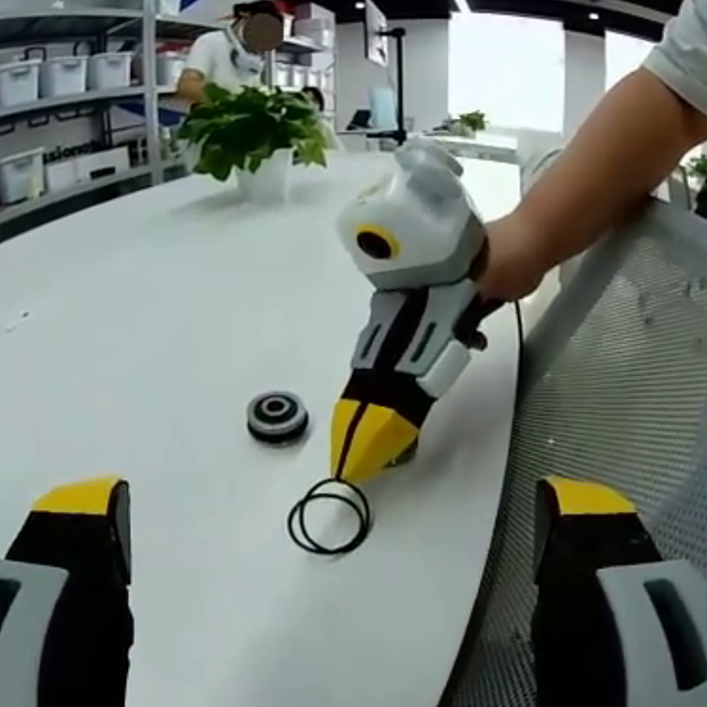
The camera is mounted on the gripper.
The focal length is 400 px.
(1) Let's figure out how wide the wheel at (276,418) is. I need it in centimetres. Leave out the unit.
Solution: 4.1
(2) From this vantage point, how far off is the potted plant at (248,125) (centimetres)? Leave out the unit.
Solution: 82.0
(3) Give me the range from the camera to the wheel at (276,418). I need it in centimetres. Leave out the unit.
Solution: 26.2
